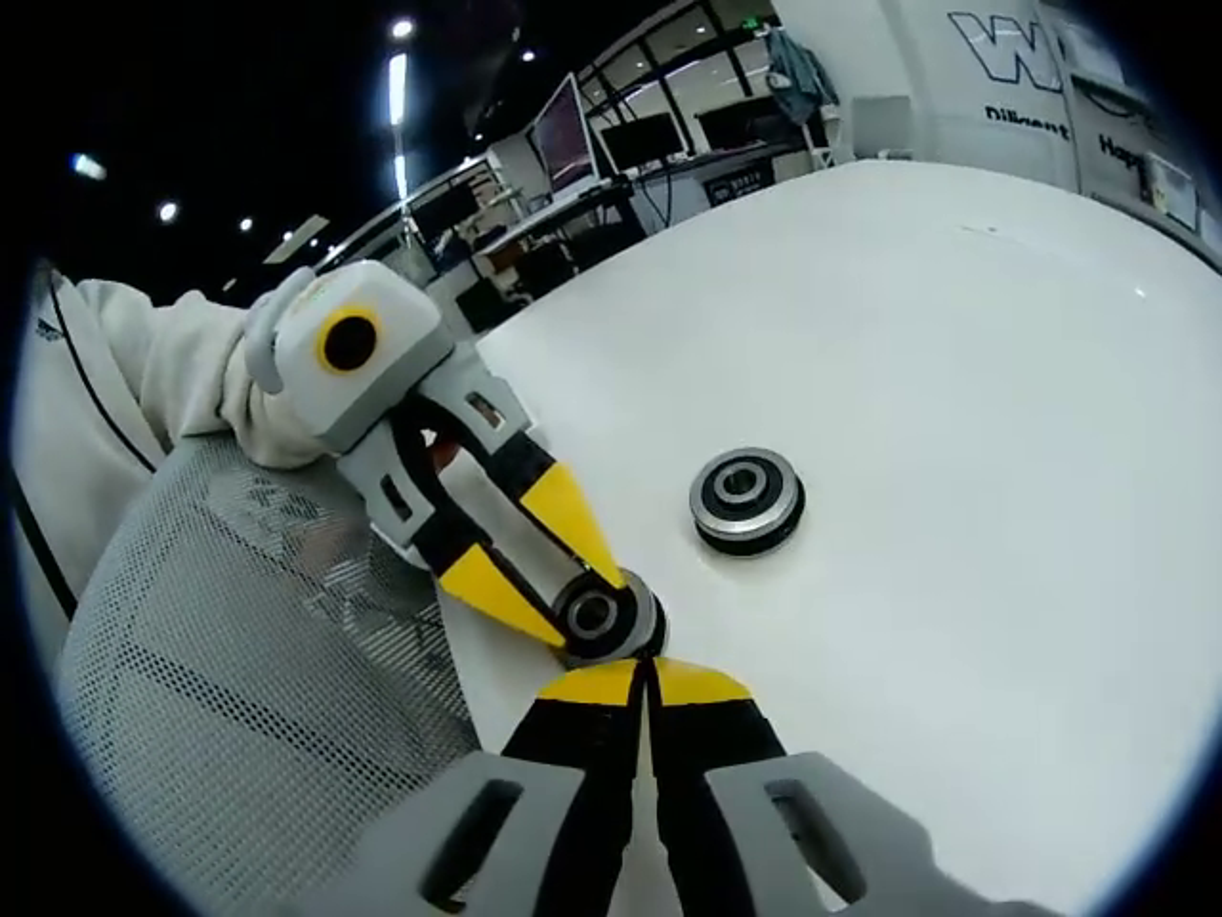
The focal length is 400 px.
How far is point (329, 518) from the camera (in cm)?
21.8
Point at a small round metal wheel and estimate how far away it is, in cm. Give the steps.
Position in the image: (749, 495)
Edge pixels: (694, 515), (802, 488)
Span in pixels = √((802 − 694)² + (515 − 488)²) = 111 px
True span ≈ 4.1 cm
Depth = focal length × true span ÷ span in pixels = 400 × 4.1 ÷ 111 = 14.8 cm
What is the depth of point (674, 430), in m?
0.214
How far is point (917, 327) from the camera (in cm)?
19.0
